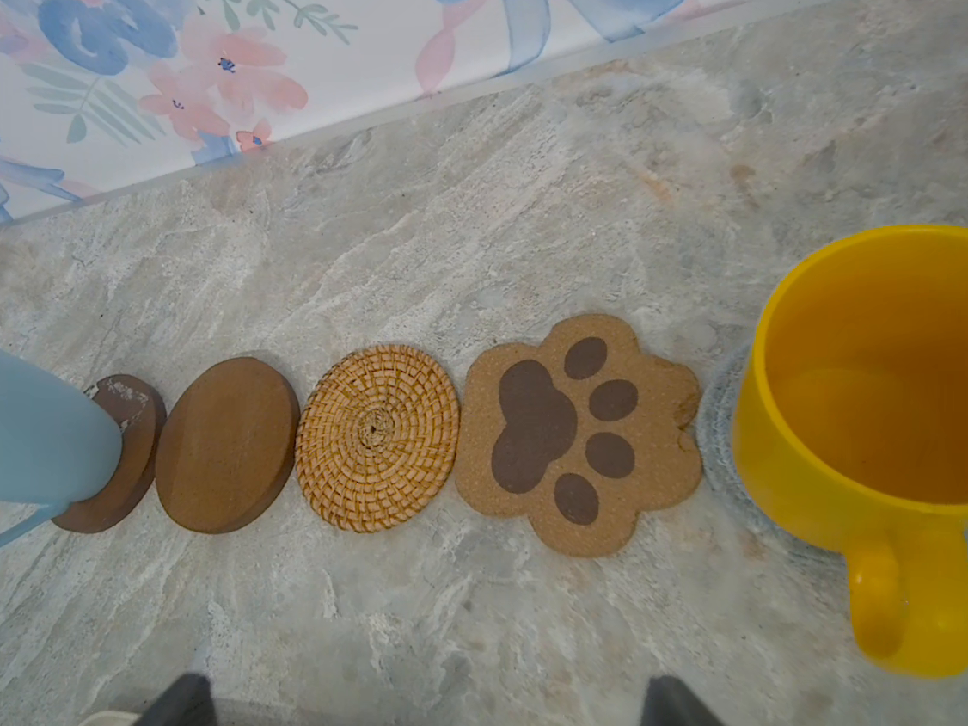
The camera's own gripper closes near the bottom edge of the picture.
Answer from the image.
Operator: With 3in more along my pointing direction, would I still be short of the paw coaster at (x=576, y=444)? (yes/no)
Robot: yes
Operator: With 10in more along my pointing direction, would I still be short of the yellow mug at (x=931, y=393)? (yes/no)
Robot: no
Operator: Estimate the left/right move needed to align the gripper with the yellow mug at (x=931, y=393). Report lengths in inches.
Robot: right by 7.8in
Operator: does the gripper need to shift right to line up with the paw coaster at (x=576, y=444)
(yes/no)
Robot: yes
